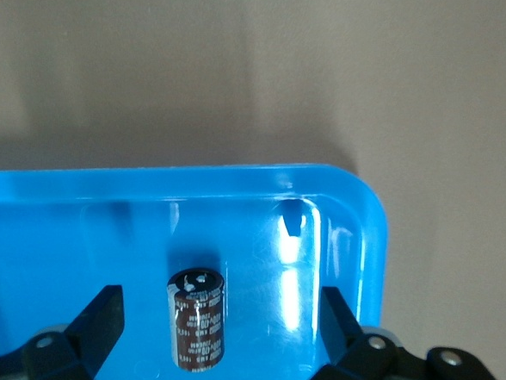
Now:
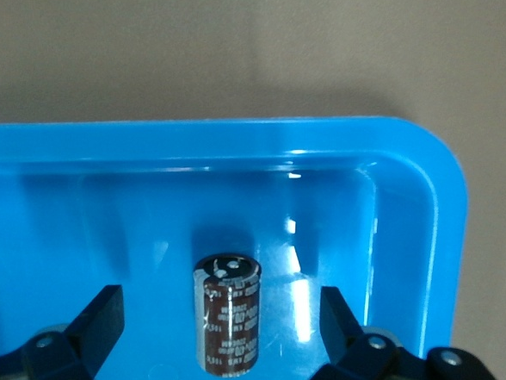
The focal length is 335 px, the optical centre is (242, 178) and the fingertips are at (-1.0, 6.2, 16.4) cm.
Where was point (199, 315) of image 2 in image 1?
[172, 322]
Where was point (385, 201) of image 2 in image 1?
[327, 226]
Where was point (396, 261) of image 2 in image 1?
[334, 275]
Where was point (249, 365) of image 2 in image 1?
[215, 362]
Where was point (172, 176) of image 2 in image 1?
[158, 206]
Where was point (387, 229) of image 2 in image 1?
[328, 249]
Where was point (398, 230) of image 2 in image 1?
[336, 251]
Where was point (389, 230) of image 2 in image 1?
[329, 250]
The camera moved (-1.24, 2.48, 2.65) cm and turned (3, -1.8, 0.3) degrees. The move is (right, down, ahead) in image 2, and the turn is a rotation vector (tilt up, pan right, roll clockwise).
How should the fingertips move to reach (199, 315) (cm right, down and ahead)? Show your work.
Match in image 1: (172, 322)
Lens distortion: small
Without the rotation = (172, 322) rotated by (-3, 1.8, -0.3) degrees = (182, 343)
Disparity in y = 343 - 315 = 28 px
Pixels from centre = 343 - 178 = 165 px
Depth = (focal length * move down - pixels from centre * move ahead) / disparity = (335 * 2.48 - 165 * 2.65) / 28 = (830.8 - 437.25) / 28 = 393.55 / 28 = 14.1 cm
Right of the camera = (x - centre x) * depth / focal length = (199 - 242) * 14.1 / 335 = -1.8 cm
Down from the camera = (y - centre y) * depth / focal length = (315 - 178) * 14.1 / 335 = 5.8 cm
Offset = (right, down, depth) - fingertips = (-1.8, 5.8, 14.1) - (-1.0, 6.2, 16.4) = (-0.8, -0.4, -2.3) cm
Between the fingers? yes
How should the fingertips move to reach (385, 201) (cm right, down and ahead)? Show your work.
Match in image 1: (327, 226)
Lens distortion: small
Without the rotation = (327, 226) rotated by (-3, 1.8, -0.3) degrees = (339, 244)
Disparity in x = 339 - 385 = -46 px
Pixels from centre = 339 - 242 = 97 px
Depth = (focal length * move right - pixels from centre * move ahead) / disparity = (335 * (-1.24) - 97 * 2.65) / (-46) = (-415.4 - 257.05) / (-46) = -672.45 / (-46) = 14.6 cm
Right of the camera = (x - centre x) * depth / focal length = (385 - 242) * 14.6 / 335 = 6.2 cm
Down from the camera = (y - centre y) * depth / focal length = (201 - 178) * 14.6 / 335 = 1.0 cm
Offset = (right, down, depth) - fingertips = (6.2, 1.0, 14.6) - (-1.0, 6.2, 16.4) = (7.2, -5.2, -1.8) cm
Between the fingers? no
